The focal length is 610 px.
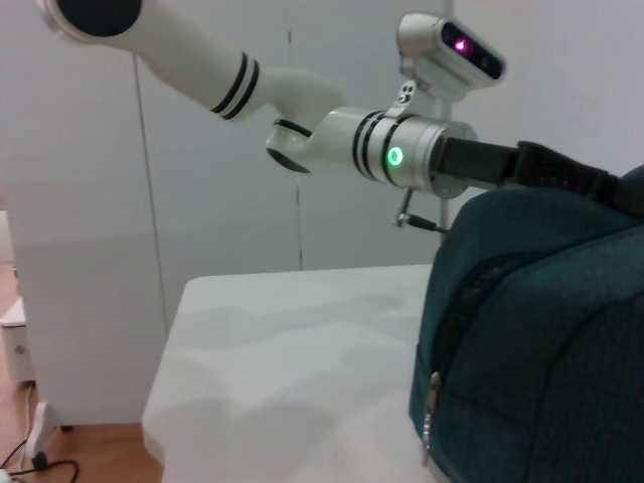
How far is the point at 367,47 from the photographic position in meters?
1.502

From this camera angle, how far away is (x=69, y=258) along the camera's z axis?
163.3 centimetres

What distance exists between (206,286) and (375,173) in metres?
0.369

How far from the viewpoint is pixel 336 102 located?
0.565 metres

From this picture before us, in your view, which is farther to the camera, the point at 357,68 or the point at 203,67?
the point at 357,68

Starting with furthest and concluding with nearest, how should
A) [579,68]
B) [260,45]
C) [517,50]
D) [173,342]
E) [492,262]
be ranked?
[260,45] > [517,50] > [579,68] > [173,342] > [492,262]

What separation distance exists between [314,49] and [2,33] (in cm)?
74.9

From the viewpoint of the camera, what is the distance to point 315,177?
62.72 inches

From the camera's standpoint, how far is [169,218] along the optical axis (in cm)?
161.5

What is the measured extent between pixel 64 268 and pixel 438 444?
1.492 m

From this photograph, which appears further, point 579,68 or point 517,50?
point 517,50

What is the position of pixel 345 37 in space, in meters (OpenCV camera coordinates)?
(0.040, -0.505, 1.493)

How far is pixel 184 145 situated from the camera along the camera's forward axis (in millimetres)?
1561

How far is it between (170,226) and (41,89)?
454 millimetres

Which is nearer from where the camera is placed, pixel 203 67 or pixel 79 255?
pixel 203 67

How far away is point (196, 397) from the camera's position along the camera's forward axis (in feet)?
1.672

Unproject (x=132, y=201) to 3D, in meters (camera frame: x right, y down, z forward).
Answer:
(-0.514, -0.112, 1.598)

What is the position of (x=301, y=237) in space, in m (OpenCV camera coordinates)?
(-0.075, -0.017, 1.635)

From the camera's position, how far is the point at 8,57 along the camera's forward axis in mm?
1490

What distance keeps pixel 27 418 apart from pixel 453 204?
147.0 cm

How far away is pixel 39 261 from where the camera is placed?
1634 mm

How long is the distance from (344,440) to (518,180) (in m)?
0.223

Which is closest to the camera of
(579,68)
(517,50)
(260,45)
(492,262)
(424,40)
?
(492,262)
